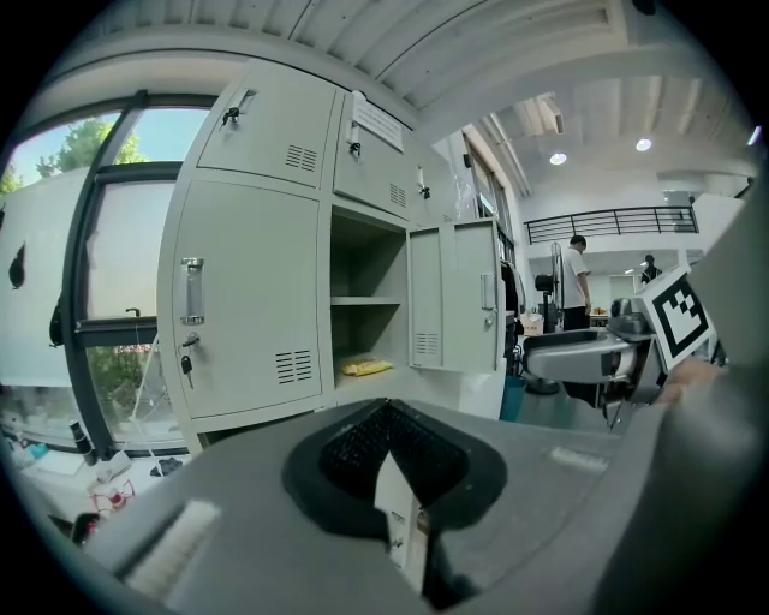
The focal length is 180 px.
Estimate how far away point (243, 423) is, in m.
0.248
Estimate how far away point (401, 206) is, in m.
0.501
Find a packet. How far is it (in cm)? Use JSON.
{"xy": [363, 369], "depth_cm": 45.7}
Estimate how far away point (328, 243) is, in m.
0.364
